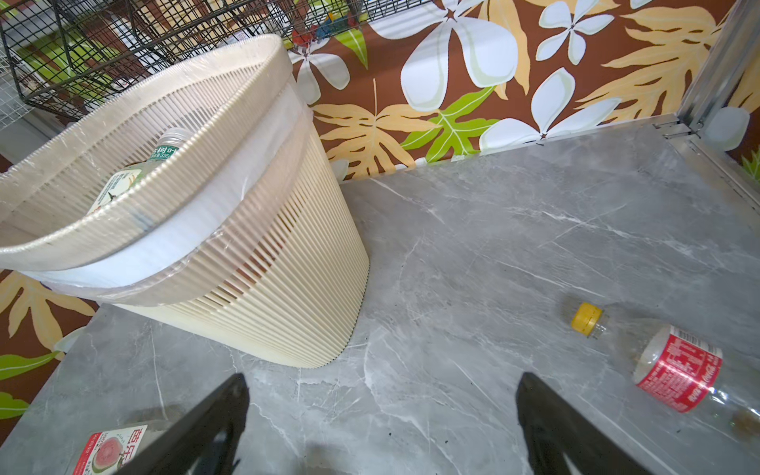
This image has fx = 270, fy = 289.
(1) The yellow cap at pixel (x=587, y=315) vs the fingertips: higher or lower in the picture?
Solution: higher
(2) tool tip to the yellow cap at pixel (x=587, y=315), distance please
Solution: ~27.5 centimetres
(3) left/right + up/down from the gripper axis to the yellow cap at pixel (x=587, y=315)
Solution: 21.0 centimetres right, 10.0 centimetres down
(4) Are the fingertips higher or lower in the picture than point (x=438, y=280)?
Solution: lower
